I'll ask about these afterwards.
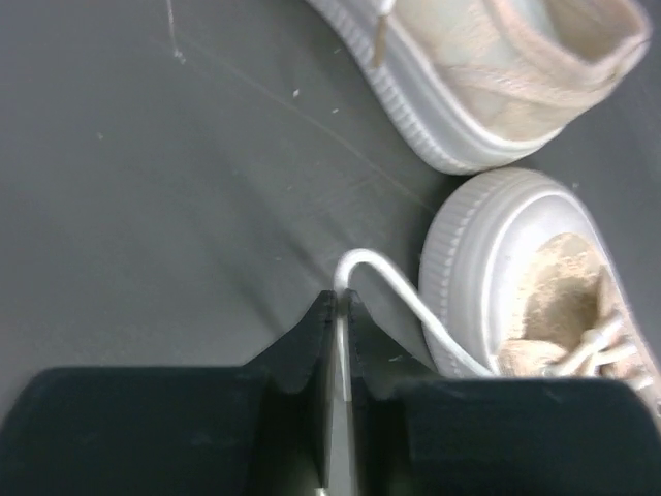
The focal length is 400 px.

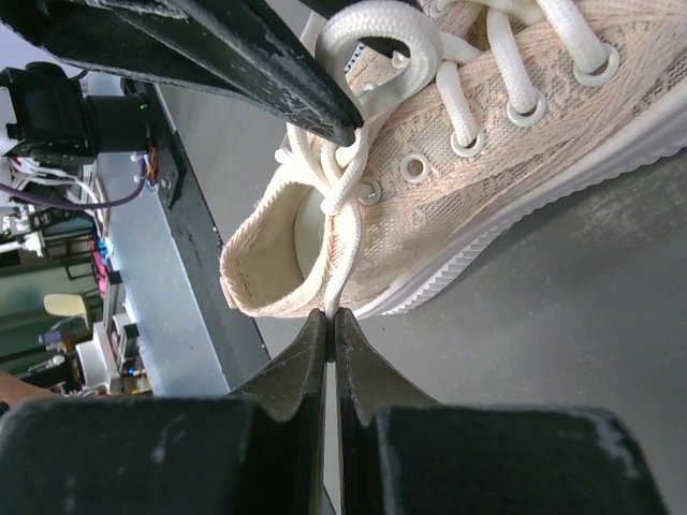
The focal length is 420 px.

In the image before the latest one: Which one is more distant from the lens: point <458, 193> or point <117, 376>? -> point <458, 193>
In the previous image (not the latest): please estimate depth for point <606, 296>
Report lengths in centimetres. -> 19.1 cm
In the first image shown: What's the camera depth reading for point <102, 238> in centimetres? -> 17.4 cm
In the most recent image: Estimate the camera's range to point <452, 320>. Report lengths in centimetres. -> 20.6 cm
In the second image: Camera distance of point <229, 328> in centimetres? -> 44.5 cm
